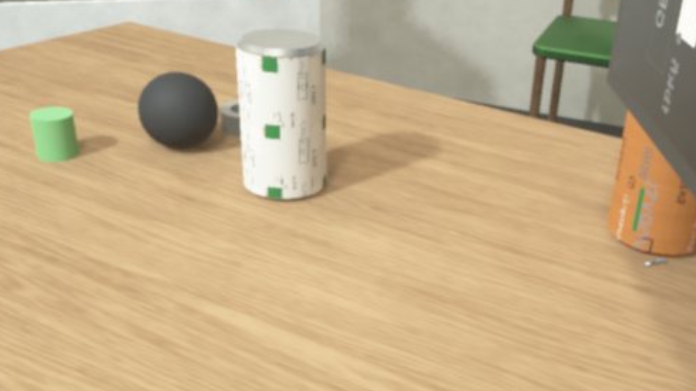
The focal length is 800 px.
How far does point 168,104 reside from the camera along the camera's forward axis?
2.292ft

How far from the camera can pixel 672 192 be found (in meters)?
0.544

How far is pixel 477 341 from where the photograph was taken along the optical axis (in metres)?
0.476

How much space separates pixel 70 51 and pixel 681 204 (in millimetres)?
736

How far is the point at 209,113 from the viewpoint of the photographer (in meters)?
0.715

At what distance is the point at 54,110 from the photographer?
716mm

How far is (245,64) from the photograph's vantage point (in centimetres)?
60.7

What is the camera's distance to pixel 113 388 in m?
0.441

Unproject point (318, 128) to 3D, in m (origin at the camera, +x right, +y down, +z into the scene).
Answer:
(-0.022, -0.051, 0.632)

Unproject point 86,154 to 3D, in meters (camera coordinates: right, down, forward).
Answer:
(-0.221, -0.034, 0.726)

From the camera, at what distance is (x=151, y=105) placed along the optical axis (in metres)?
0.702
